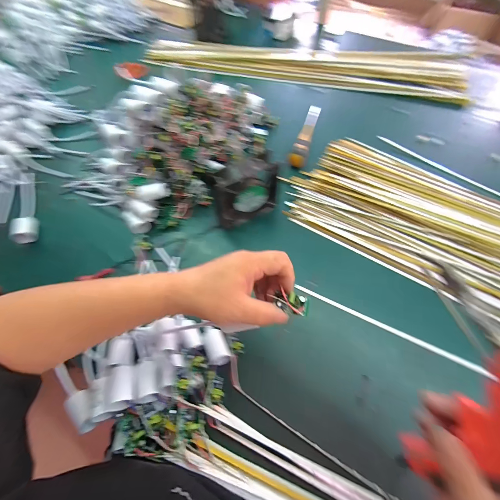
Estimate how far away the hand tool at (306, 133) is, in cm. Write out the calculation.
Edge pixels: (314, 106), (293, 168)
Actual size across the line of sight ≈ 16.1 cm
Apparent size = sqrt((314 - 293)^2 + (168 - 106)^2) = 65 px
Focal length ≈ 240 px
Depth = focal length * actual size / apparent size = 240 * 16.1 / 65 = 59.4 cm
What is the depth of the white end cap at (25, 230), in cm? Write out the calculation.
Edge pixels: (8, 230), (39, 230)
Actual size across the line of sight ≈ 5.9 cm
Apparent size = 39 - 8 = 31 px
Depth = focal length * actual size / apparent size = 240 * 5.9 / 31 = 45.7 cm
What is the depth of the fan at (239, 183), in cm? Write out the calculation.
Edge pixels: (211, 196), (279, 168)
Actual size across the line of sight ≈ 13.3 cm
Apparent size = sqrt((279 - 211)^2 + (196 - 168)^2) = 74 px
Depth = focal length * actual size / apparent size = 240 * 13.3 / 74 = 43.1 cm
